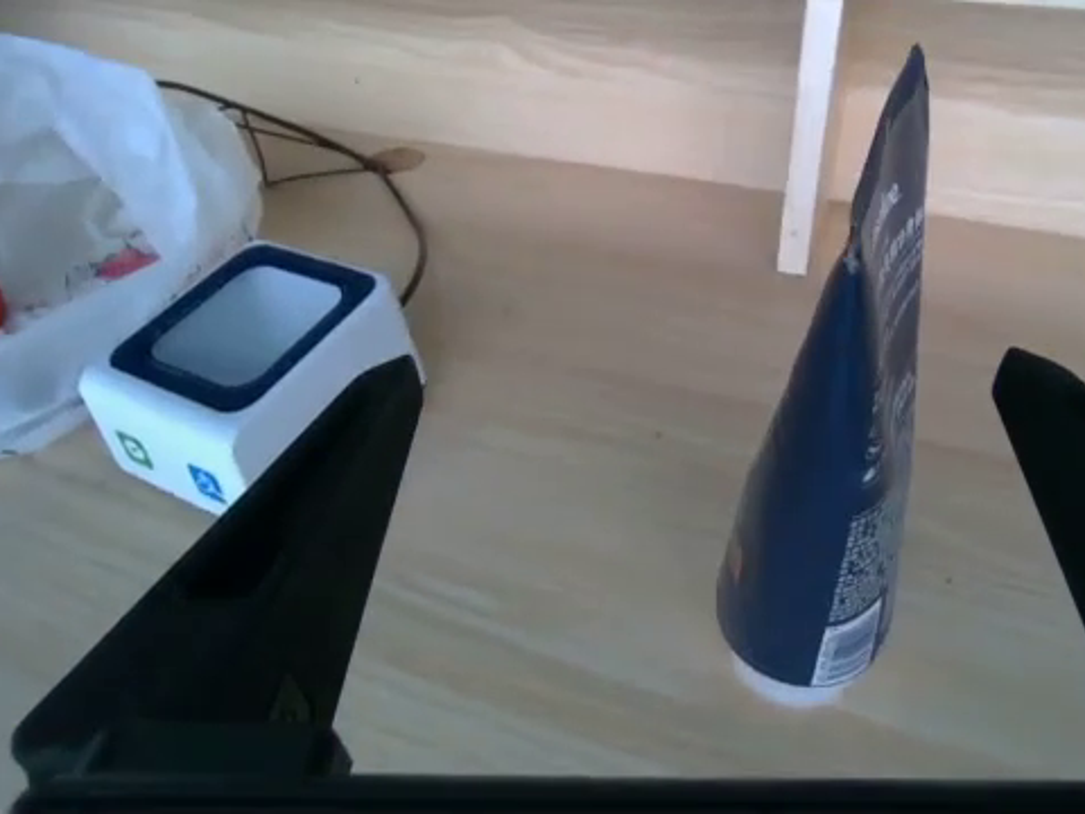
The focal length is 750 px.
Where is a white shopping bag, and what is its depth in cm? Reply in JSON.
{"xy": [98, 170], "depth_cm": 47.8}
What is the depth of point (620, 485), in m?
0.338
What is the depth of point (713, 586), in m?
0.298
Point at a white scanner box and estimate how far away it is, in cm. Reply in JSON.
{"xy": [206, 392], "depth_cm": 30.0}
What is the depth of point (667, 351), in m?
0.405
